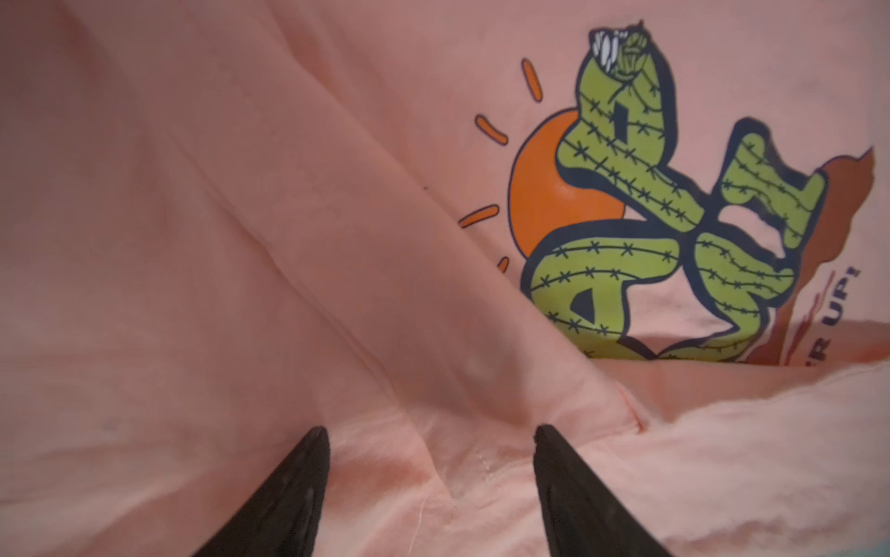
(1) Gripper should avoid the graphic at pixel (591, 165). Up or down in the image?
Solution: Down
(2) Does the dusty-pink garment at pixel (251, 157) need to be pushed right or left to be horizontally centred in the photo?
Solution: Right
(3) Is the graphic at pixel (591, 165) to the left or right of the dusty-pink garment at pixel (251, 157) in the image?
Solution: Right
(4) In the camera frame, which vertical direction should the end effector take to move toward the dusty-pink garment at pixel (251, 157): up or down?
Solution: Up
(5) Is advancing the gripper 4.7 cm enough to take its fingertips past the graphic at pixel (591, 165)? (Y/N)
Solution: N
